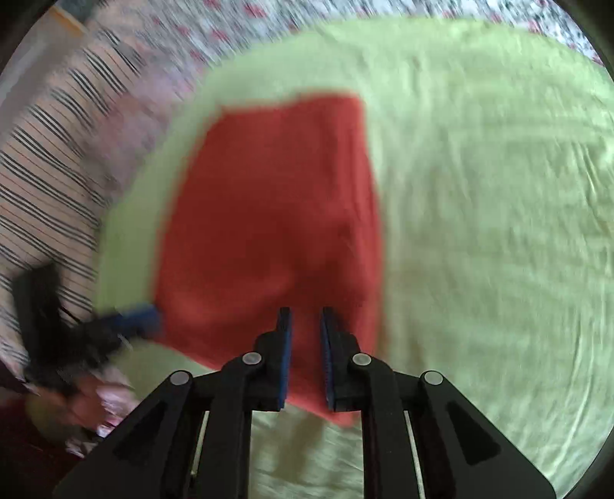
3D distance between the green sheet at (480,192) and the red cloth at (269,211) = 177 millimeters
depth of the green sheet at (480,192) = 148 millimeters
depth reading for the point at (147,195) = 413 millimeters
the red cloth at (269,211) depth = 191 millimeters
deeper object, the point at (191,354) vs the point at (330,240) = the point at (191,354)
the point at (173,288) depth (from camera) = 220 millimeters
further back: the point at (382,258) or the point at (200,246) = the point at (200,246)
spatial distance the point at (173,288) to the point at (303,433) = 187 millimeters
